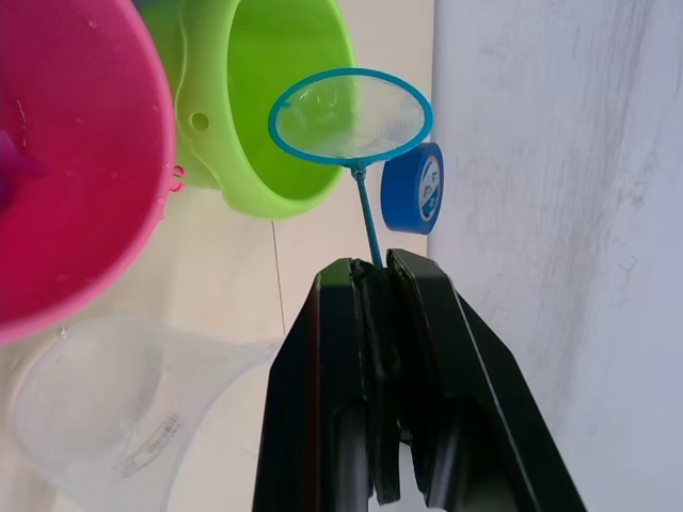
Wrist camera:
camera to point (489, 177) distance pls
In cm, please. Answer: Roughly 61.6cm
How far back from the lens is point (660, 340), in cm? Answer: Roughly 56.7cm
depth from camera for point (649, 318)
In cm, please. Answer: Roughly 56.5cm
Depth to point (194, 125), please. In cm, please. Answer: Roughly 15.5cm
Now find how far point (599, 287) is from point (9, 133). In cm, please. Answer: Roughly 66.2cm
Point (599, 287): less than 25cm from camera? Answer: No
